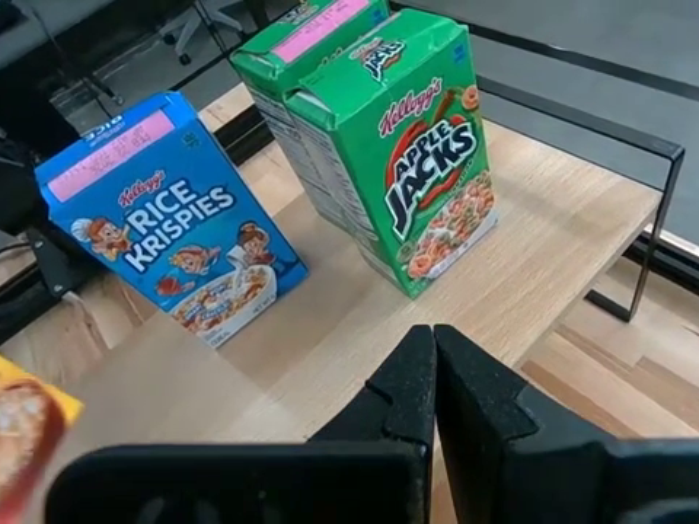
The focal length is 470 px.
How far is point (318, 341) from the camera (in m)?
0.27
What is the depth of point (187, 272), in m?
0.24
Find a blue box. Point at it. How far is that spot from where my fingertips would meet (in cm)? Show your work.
Where the fingertips would meet: pixel (436, 343), depth ≈ 10.9 cm
Blue box: pixel (179, 239), depth ≈ 22.7 cm
Forward = object depth - fingertip depth = 22.7 - 10.9 = 11.8 cm
Right of the fingertips ≈ -11.2 cm
Down from the fingertips ≈ -3.0 cm
Straight-line distance = √(forward² + right² + down²) = √(11.8² + (-11.2)² + (-3.0)²) = 16.5 cm
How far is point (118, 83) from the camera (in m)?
2.95
